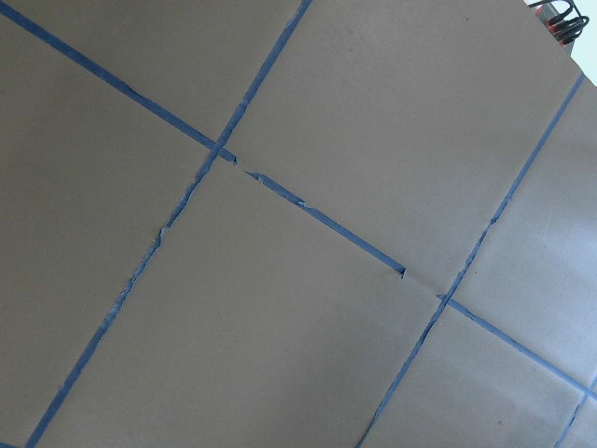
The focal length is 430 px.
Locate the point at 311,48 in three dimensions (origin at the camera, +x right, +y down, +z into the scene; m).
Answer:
(0.014, -0.206, 0.502)

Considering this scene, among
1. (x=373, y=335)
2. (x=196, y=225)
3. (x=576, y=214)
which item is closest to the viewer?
(x=196, y=225)

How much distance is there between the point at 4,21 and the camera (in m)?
0.398

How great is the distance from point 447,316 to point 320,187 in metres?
0.285

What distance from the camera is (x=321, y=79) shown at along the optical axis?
51.2 cm

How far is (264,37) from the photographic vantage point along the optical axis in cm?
48.2

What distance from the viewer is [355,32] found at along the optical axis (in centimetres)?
51.7

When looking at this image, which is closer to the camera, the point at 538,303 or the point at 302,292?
the point at 302,292

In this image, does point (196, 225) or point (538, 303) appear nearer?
point (196, 225)

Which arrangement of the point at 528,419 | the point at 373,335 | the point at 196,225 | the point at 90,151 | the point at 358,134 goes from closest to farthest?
the point at 90,151 → the point at 196,225 → the point at 358,134 → the point at 373,335 → the point at 528,419

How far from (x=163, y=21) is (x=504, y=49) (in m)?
0.447

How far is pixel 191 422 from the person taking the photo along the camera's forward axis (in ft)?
1.736

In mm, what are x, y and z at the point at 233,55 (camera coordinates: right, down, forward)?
(-71, -187, 473)

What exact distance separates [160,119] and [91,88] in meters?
0.071

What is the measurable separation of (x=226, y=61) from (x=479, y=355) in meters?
0.563

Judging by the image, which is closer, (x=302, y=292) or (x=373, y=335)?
(x=302, y=292)

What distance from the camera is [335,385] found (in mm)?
593

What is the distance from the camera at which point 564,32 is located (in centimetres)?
67.8

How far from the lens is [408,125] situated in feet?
1.847

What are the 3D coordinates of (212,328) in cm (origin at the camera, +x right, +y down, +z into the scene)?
(-10.3, 12.1, 51.8)

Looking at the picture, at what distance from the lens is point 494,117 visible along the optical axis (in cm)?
60.8

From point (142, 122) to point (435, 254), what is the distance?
0.417m

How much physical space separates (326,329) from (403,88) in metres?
0.327
